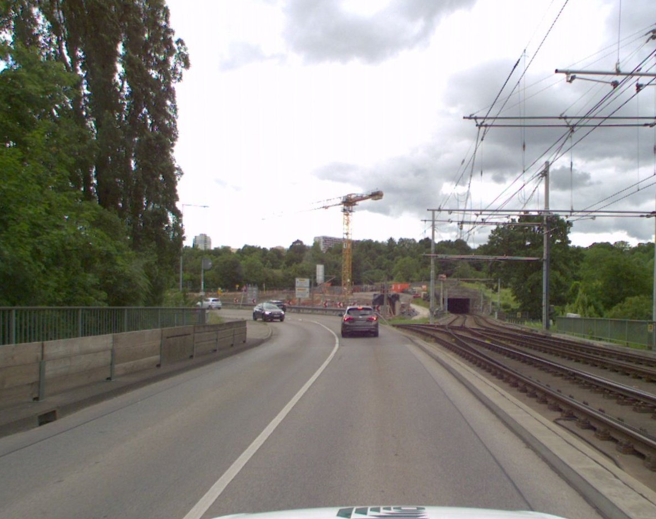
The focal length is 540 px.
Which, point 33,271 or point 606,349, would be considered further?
point 606,349

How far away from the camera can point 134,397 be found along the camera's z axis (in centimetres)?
911

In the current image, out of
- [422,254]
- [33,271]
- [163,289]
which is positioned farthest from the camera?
[422,254]

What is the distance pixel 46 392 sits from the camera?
26.3 feet

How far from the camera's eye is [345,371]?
40.2 ft

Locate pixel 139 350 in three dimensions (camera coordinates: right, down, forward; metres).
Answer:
(-3.70, 1.80, 10.99)

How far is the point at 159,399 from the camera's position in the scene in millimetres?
8860

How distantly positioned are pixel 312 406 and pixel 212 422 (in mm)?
1595

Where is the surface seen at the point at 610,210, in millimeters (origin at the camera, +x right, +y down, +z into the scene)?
(10126, -1702, 18675)

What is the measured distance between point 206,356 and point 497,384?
7738 millimetres

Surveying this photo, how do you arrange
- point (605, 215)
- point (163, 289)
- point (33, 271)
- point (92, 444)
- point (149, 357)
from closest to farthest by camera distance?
point (92, 444) < point (149, 357) < point (33, 271) < point (605, 215) < point (163, 289)

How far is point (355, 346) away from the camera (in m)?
20.2

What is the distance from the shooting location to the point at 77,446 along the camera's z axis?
239 inches

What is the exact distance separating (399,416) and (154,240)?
2159 cm

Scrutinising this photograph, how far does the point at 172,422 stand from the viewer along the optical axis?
7.17 metres

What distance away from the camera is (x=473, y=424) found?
652 cm

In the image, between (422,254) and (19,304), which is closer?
(19,304)

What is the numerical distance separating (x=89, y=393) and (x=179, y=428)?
101 inches

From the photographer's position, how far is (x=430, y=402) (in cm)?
817

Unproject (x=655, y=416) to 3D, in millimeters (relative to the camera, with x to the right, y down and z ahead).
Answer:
(4658, 2195, 7140)

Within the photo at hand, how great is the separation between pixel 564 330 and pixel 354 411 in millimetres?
26010

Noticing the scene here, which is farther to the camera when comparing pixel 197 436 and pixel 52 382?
pixel 52 382

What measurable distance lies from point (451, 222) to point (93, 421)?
30.3m
